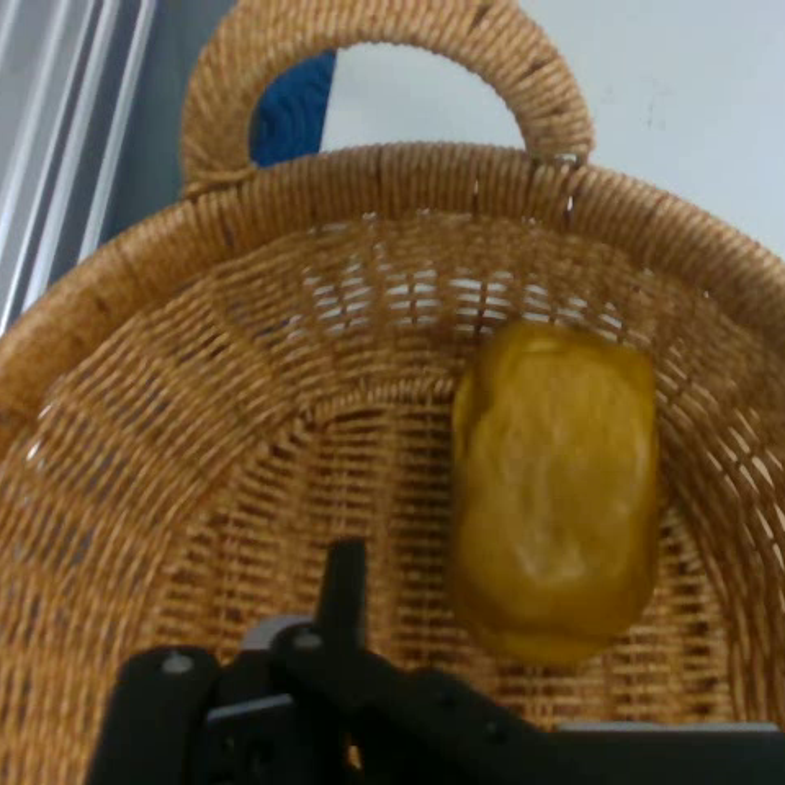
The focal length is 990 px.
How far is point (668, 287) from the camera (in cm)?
26.4
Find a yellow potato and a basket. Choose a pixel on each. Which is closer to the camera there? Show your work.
Yellow potato: at (556, 481), depth ≈ 24.6 cm
Basket: at (107, 394), depth ≈ 29.1 cm
Compare the depths: 24.6 < 29.1
Closer: yellow potato
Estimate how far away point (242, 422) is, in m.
0.318
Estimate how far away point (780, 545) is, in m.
0.263
